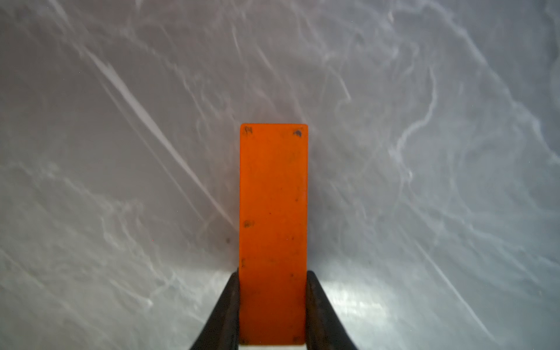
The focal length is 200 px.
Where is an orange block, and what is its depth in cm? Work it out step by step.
Pixel: (273, 186)
Opposite edges: (239, 234), (306, 234)
Size in the image = 306 − 239 = 67 px
Actual size ≈ 2.8 cm
Depth = focal length × actual size ÷ size in the image = 200 × 2.8 ÷ 67 = 8.4 cm
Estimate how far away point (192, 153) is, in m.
0.101
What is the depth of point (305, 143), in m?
0.082
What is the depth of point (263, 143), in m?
0.082
